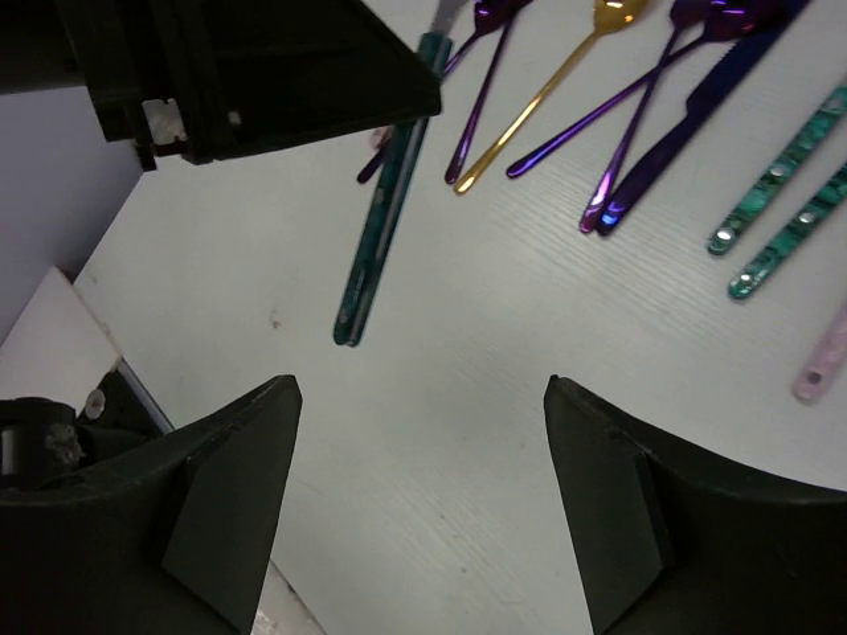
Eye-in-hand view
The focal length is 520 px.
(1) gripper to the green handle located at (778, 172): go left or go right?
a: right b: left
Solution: a
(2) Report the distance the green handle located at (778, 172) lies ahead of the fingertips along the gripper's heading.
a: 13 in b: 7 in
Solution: b
